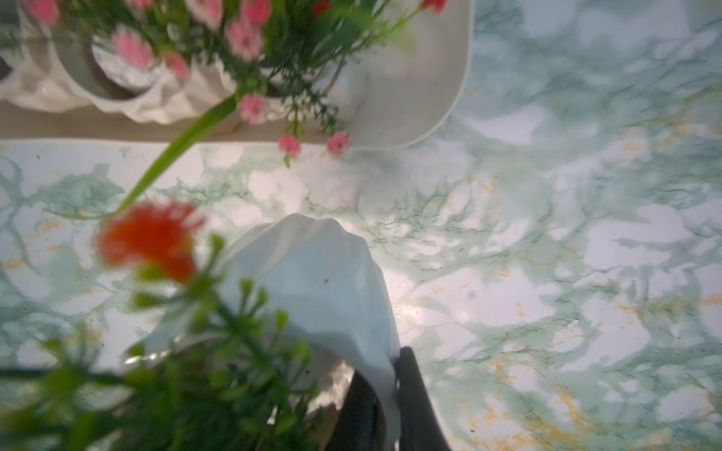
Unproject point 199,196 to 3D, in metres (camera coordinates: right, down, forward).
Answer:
(-0.169, -0.022, 0.244)

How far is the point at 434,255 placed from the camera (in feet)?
0.798

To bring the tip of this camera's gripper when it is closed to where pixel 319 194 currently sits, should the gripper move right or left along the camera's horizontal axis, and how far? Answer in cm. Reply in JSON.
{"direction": "left", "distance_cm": 5.2}

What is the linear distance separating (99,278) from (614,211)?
0.511 meters

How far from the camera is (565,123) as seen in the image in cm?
21.9

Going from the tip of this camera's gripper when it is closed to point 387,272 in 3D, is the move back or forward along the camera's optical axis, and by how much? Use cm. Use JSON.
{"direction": "forward", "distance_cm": 15.3}

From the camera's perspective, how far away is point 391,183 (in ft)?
0.767

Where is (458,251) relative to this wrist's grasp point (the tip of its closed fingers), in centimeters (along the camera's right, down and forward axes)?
(8.1, -2.3, 14.7)

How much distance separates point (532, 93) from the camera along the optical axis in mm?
216

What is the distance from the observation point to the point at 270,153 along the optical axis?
234 mm

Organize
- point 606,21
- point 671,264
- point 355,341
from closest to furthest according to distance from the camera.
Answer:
point 355,341 < point 606,21 < point 671,264

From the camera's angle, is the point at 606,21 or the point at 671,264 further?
the point at 671,264

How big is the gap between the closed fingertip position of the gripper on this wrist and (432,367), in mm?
201

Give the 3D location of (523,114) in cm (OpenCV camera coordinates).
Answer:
(13.0, -8.6, 21.9)

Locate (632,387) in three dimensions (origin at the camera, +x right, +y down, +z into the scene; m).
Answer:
(0.263, 0.159, 0.256)

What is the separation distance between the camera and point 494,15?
208 millimetres

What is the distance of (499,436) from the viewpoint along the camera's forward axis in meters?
0.273

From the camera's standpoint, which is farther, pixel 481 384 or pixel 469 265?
pixel 481 384

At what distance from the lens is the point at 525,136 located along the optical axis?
0.222m

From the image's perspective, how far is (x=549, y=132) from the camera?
22.1 centimetres

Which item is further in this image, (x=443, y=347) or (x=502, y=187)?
(x=443, y=347)

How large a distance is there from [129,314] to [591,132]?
18.97 inches

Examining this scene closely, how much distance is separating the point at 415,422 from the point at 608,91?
28.3 centimetres

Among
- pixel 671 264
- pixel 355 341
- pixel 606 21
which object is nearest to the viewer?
pixel 355 341

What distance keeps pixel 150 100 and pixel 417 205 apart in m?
0.204

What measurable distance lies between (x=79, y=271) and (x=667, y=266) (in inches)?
22.95

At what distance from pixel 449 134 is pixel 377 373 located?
19.9 centimetres
